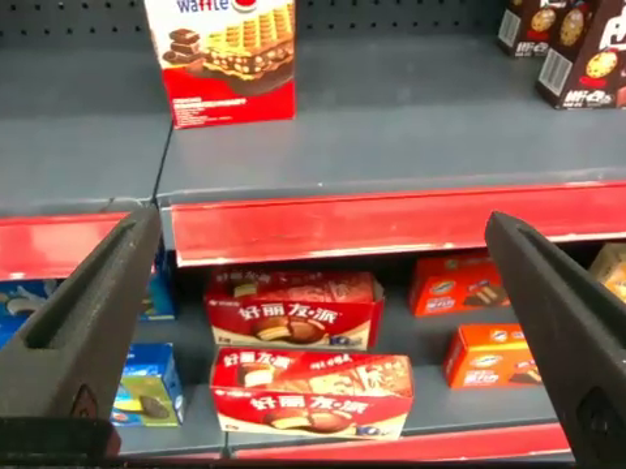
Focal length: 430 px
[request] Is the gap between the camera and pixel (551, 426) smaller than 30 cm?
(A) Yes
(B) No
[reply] (B)
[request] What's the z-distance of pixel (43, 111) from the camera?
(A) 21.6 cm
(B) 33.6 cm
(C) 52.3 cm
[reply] (B)
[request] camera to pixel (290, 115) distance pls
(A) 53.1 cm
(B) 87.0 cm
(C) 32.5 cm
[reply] (C)
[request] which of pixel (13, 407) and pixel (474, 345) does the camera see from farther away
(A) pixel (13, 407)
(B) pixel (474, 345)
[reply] (B)
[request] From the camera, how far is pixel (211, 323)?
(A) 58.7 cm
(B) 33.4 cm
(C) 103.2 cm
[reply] (A)
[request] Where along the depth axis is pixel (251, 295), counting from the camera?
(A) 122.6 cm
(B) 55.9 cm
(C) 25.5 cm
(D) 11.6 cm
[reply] (B)
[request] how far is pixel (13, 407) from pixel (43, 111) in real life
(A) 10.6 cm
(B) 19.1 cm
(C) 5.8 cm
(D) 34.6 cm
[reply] (D)
